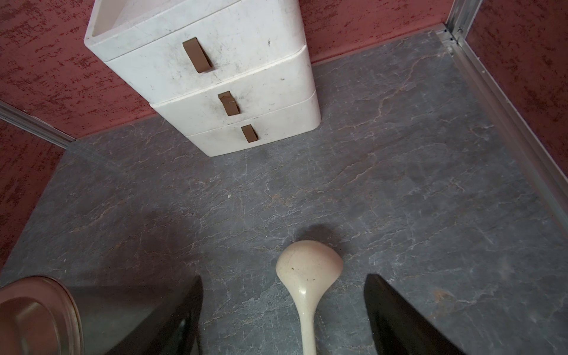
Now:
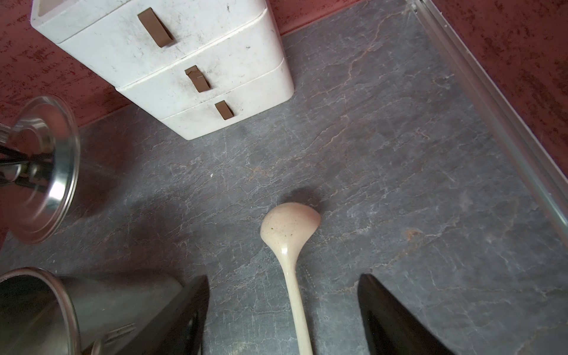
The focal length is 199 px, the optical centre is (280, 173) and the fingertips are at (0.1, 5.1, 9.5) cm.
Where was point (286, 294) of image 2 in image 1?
[297, 340]
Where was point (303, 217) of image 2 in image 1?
[326, 261]
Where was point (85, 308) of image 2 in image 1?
[86, 328]
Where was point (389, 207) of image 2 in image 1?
[417, 260]
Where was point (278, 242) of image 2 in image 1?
[298, 284]
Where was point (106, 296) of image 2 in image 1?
[108, 316]
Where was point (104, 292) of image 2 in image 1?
[106, 311]
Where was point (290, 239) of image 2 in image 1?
[312, 284]
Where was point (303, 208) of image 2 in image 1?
[325, 249]
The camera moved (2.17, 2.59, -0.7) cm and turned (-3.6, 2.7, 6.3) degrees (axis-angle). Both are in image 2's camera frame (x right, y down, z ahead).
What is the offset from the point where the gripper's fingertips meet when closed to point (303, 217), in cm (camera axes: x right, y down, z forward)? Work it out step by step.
In image 1: (326, 261)
Lens distortion: small, but non-square pixels can throw off triangulation
Depth by eye ≈ 26.3 cm
Right of the camera ≈ 3.0 cm
Down from the camera ≈ 5.5 cm
Offset = (right, down, depth) - fingertips = (3.0, 5.5, 26.3) - (0.1, 5.1, 9.5) = (2.9, 0.4, 16.8) cm
Between the fingers? no
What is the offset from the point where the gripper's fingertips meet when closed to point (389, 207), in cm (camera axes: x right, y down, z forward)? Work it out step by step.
In image 1: (417, 260)
Lens distortion: small, but non-square pixels can throw off triangulation
Depth by eye ≈ 28.3 cm
Right of the camera ≈ 15.5 cm
Down from the camera ≈ 4.5 cm
Offset = (right, down, depth) - fingertips = (15.5, 4.5, 28.3) - (0.1, 5.1, 9.5) = (15.4, -0.6, 18.8) cm
Between the fingers? no
